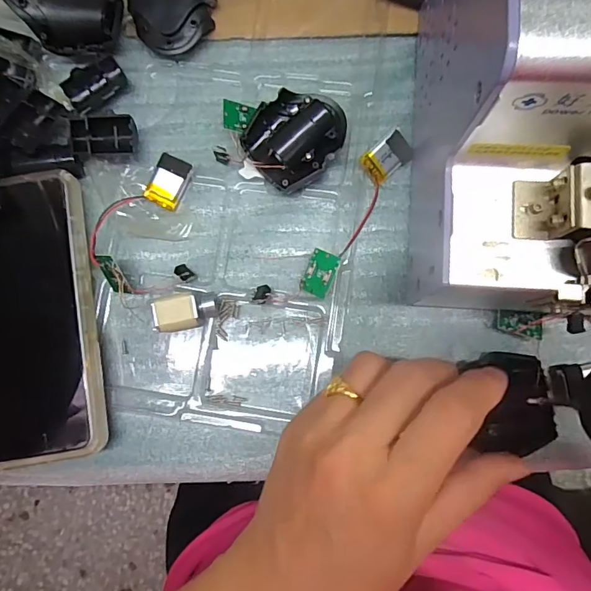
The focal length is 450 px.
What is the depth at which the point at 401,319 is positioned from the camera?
0.879 ft

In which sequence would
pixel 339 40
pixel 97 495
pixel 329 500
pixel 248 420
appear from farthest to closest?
1. pixel 97 495
2. pixel 339 40
3. pixel 248 420
4. pixel 329 500

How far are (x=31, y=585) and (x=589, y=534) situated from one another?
1079 mm

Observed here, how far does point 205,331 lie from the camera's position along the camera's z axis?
264mm

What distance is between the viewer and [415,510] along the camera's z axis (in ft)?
0.552

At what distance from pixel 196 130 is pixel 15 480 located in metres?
0.238

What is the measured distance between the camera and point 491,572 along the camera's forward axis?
0.279 m

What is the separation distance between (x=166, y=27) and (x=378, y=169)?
155 millimetres

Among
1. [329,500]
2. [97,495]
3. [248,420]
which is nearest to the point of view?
[329,500]

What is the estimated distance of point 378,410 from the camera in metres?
0.190

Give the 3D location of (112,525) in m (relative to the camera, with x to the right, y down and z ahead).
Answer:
(-0.393, 0.495, 0.969)

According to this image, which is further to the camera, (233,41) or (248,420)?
(233,41)

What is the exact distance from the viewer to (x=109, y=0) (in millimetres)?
270

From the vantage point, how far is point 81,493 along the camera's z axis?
3.225 ft

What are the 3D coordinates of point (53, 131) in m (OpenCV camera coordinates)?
(-0.147, -0.100, 0.274)

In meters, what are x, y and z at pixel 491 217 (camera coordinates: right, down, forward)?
(0.084, -0.033, 0.192)

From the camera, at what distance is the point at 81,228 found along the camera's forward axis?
267mm

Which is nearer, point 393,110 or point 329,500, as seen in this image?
point 329,500

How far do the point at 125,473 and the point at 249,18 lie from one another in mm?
292

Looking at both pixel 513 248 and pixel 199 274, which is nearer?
pixel 513 248

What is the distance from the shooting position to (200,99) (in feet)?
0.943

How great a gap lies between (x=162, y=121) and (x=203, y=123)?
0.086 feet

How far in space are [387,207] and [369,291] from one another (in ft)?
0.175
